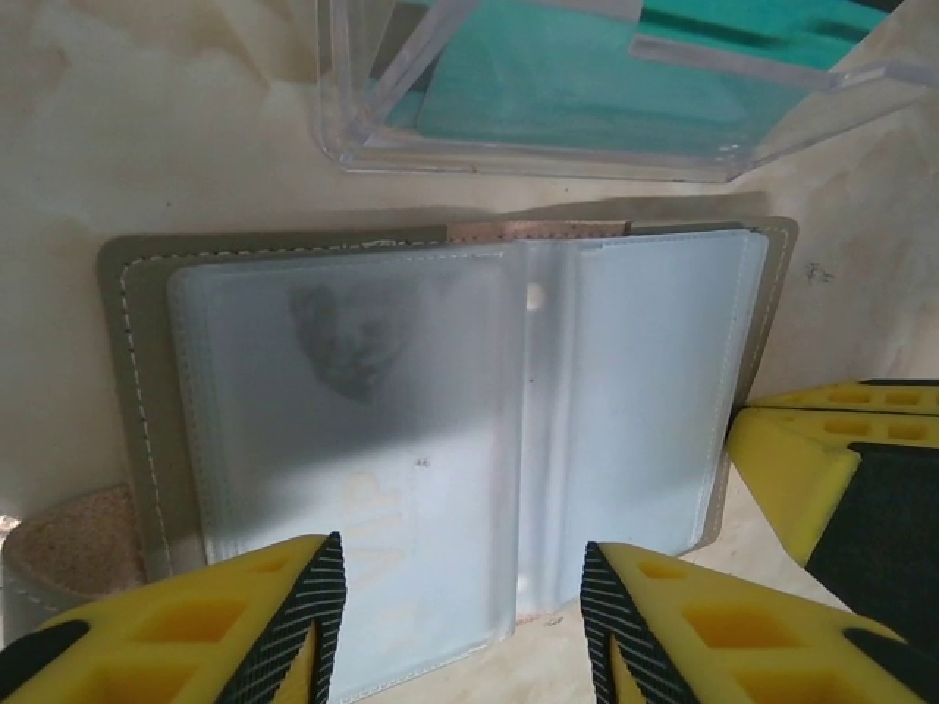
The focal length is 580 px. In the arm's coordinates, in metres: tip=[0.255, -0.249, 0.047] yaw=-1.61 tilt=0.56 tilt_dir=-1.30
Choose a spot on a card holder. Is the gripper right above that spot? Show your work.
Card holder: at (474, 409)
Where the gripper would land: (402, 501)
Error right in the image ~ 0.016 m
Error up in the image ~ 0.017 m
Image right, in the arm's axes = (cos(yaw), sin(yaw)) = (cos(-1.61), sin(-1.61)) = (-0.039, -0.999)
Image up, in the arm's axes = (-sin(yaw), cos(yaw)) = (0.999, -0.039)
Move = error right * image right + error up * image up = 0.016 * (-0.039, -0.999) + 0.017 * (0.999, -0.039) = (0.016, -0.017) m
New position = tip + move = (0.255, -0.249) + (0.016, -0.017) = (0.271, -0.266) m
Distance to move = sqrt(0.016**2 + (-0.017)**2) = 0.023 m
Lined up (within 0.02 m)? 0.023 >= 0.02, so no
